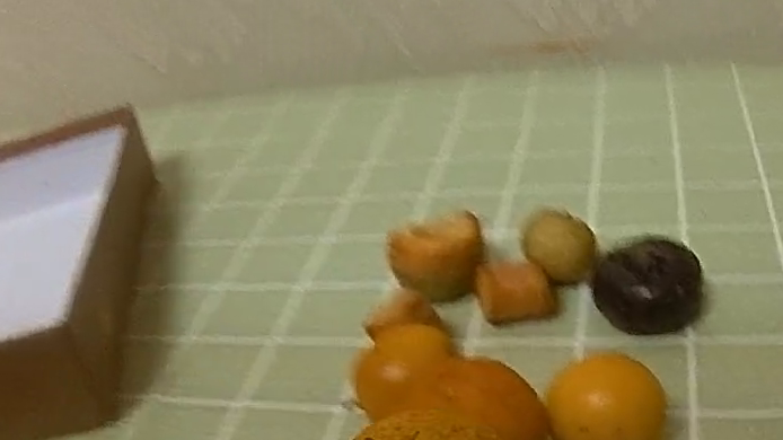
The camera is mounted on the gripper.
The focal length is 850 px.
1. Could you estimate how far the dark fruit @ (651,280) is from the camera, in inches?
10.8 in
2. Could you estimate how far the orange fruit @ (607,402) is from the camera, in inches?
8.8 in
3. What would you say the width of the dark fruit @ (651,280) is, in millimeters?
38 mm
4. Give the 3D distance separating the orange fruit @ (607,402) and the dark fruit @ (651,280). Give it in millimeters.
67 mm
